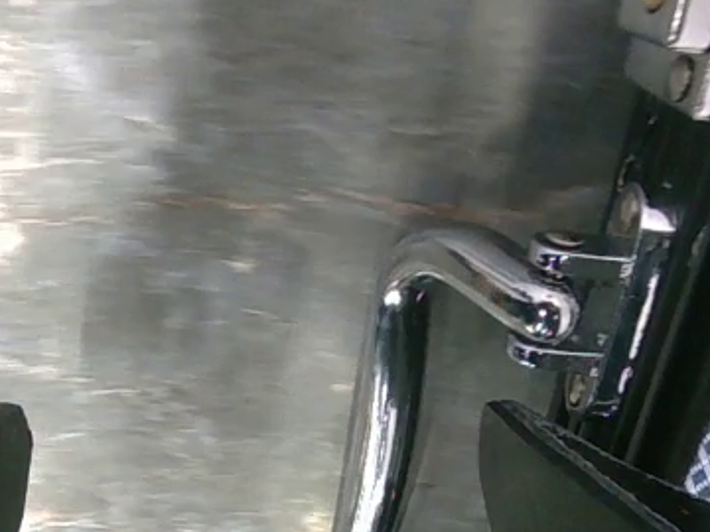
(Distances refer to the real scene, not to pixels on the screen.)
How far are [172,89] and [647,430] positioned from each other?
3.62 inches

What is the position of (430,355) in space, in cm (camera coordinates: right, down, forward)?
(1.4, 1.7, 16.4)

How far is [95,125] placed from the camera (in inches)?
5.69

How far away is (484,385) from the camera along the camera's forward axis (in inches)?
6.55

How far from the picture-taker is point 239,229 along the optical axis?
0.502 ft

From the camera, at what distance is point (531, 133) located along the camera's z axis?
147mm

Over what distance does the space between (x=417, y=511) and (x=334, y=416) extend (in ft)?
0.10

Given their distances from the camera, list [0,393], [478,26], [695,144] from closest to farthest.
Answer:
[695,144]
[478,26]
[0,393]

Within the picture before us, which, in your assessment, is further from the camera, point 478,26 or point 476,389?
point 476,389

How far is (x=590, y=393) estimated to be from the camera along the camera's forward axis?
0.435 feet

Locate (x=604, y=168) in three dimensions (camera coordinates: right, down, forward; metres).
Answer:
(0.041, -0.016, 0.149)

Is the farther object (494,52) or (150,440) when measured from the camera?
(150,440)

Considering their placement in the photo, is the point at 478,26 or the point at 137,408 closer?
the point at 478,26

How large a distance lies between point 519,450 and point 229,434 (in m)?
0.06

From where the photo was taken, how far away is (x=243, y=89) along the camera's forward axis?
0.468 ft

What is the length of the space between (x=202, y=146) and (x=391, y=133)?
0.03m

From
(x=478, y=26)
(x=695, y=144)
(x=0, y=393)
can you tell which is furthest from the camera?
(x=0, y=393)

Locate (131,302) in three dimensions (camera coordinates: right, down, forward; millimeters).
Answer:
(-43, 7, 159)

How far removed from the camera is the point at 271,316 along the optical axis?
160 mm

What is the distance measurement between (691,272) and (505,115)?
0.04m

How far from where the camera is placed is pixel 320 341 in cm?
16.2

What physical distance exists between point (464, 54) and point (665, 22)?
0.04 m

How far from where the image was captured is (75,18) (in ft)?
0.45
